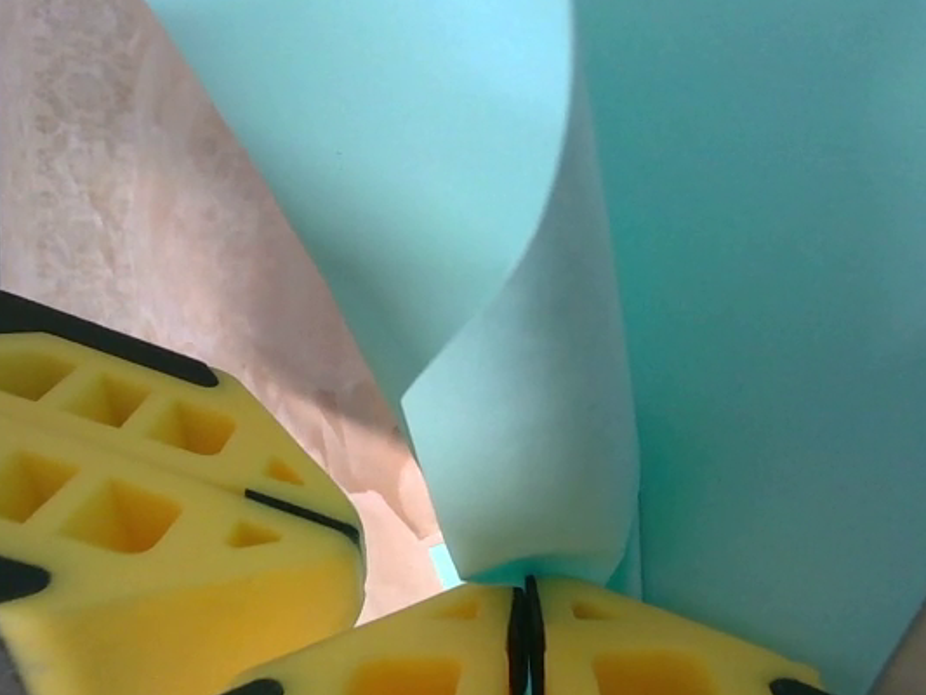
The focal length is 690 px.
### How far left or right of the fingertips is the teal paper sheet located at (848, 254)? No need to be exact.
It comes to 3 cm right.

